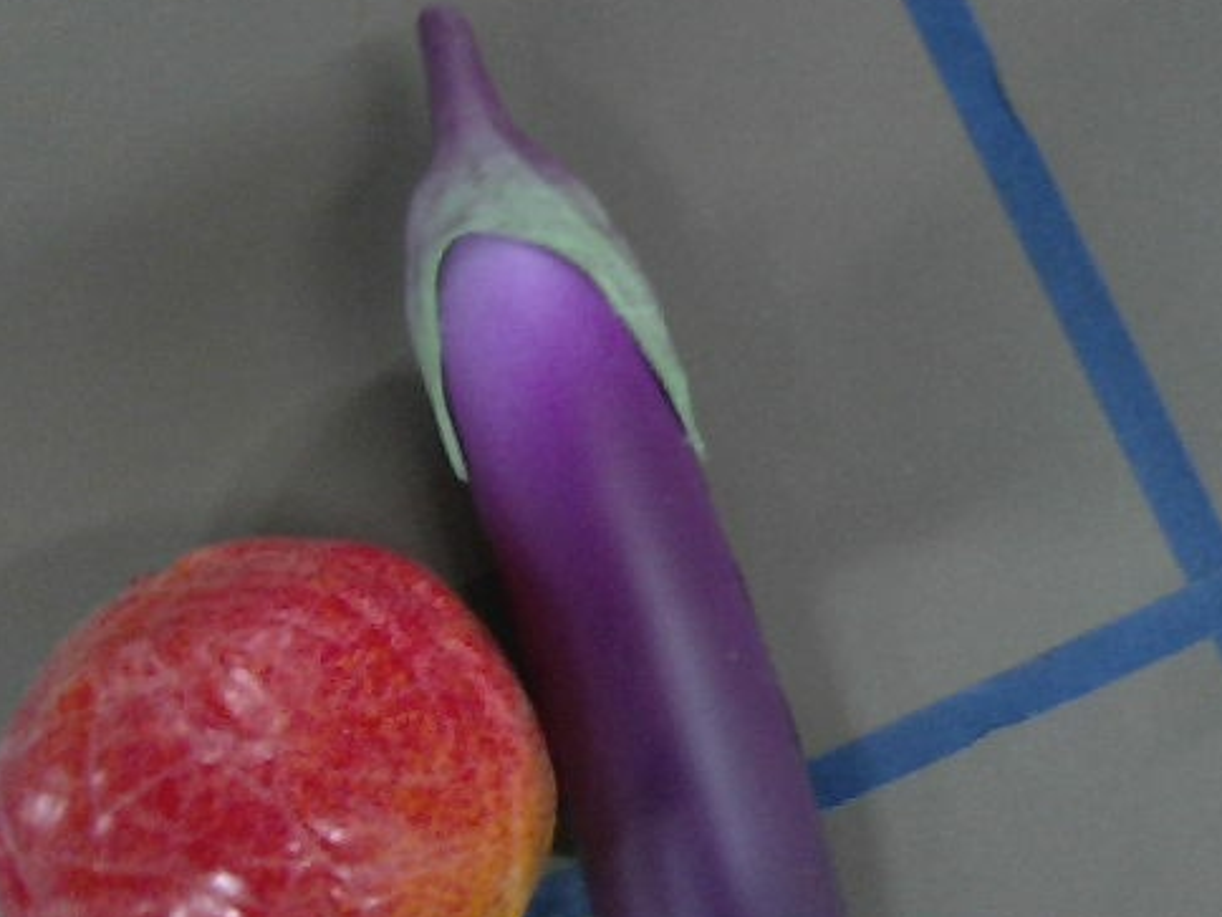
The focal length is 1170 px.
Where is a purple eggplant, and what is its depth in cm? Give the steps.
Position in the image: (556, 380)
Edge pixels: (506, 582), (715, 522)
Size in pixels = sqrt((715 - 506)^2 + (582 - 522)^2) = 217 px
True size ≈ 3.4 cm
Distance from the camera = focal length * true size / size in pixels = 1170 * 3.4 / 217 = 18.3 cm
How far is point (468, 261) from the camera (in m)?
0.18
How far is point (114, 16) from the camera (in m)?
0.21
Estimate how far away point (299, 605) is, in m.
0.16
